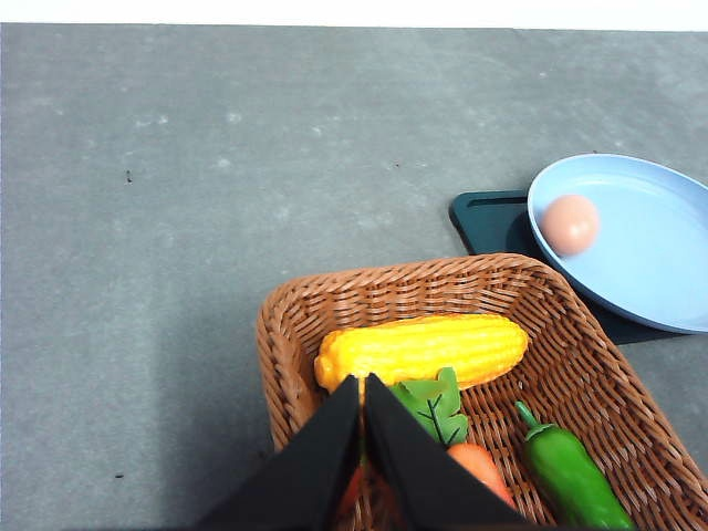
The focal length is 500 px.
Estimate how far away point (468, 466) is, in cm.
24.5
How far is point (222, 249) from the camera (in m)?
0.39
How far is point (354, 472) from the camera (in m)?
0.11
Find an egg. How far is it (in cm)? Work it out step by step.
Pixel: (571, 218)
Opposite edges: (554, 200), (587, 247)
Apparent size = sqrt((587 - 554)^2 + (247 - 200)^2) = 57 px
Real size ≈ 4.9 cm
Depth = focal length * real size / apparent size = 500 * 4.9 / 57 = 43.0 cm
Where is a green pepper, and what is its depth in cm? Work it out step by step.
Pixel: (571, 481)
Opposite edges: (539, 489), (588, 456)
Apparent size = sqrt((588 - 539)^2 + (489 - 456)^2) = 59 px
Real size ≈ 3.1 cm
Depth = focal length * real size / apparent size = 500 * 3.1 / 59 = 26.3 cm
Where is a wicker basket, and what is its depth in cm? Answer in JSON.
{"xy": [573, 376], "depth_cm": 30.3}
